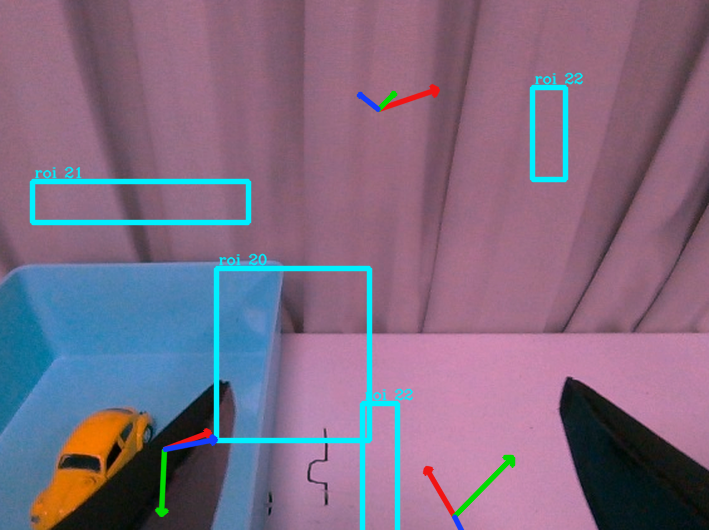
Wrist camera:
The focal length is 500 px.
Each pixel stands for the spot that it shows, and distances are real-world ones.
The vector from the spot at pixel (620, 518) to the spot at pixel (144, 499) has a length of 0.074 m.
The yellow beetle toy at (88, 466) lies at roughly 0.330 m from the camera.
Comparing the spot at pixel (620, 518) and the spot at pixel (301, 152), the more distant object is the spot at pixel (301, 152).
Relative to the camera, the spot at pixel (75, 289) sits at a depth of 0.449 m.
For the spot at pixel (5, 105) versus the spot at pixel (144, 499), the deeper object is the spot at pixel (5, 105).
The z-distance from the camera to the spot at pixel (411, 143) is 0.414 m.
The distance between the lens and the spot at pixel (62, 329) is 0.469 m.
